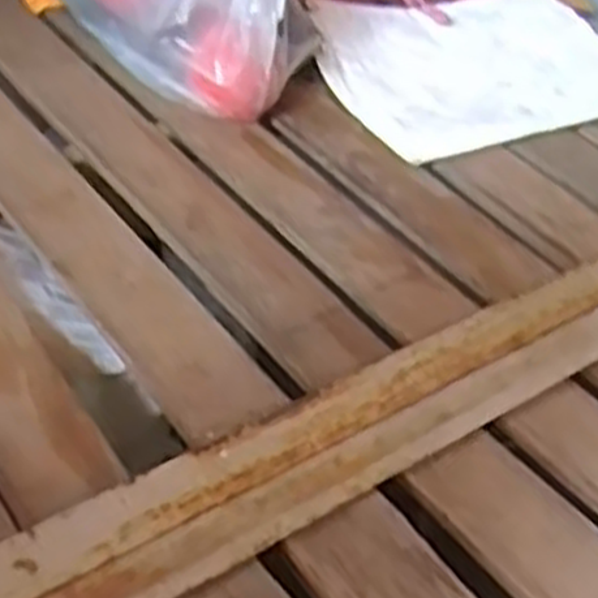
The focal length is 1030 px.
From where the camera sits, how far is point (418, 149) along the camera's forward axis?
0.762 m

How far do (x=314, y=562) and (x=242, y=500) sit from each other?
1.81 inches

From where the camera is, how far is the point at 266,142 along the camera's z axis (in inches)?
29.87

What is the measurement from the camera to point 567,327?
637 mm

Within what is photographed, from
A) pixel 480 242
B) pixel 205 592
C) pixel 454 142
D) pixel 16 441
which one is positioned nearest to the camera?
pixel 205 592

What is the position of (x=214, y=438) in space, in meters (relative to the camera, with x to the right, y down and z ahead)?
(-0.043, 0.070, 0.529)

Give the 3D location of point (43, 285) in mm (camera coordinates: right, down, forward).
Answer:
(-157, -8, 634)

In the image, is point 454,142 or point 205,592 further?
point 454,142

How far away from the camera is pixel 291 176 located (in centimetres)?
72.9

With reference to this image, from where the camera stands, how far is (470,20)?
931 mm

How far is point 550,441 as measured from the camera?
55.8cm

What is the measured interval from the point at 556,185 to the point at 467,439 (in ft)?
0.892

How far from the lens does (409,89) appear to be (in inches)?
31.92

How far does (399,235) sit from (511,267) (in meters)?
0.076

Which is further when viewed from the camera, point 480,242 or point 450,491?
point 480,242

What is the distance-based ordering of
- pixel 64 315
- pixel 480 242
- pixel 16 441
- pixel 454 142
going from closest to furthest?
pixel 16 441
pixel 64 315
pixel 480 242
pixel 454 142

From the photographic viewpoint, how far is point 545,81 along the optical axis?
0.861m

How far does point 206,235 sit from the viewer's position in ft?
2.163

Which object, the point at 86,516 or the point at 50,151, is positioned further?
the point at 50,151

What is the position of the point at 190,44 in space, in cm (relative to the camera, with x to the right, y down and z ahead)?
(-7.9, -18.5, 74.2)

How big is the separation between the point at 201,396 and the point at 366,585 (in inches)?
5.30

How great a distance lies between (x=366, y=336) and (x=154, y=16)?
29.3cm

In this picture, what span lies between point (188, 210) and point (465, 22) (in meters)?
0.390
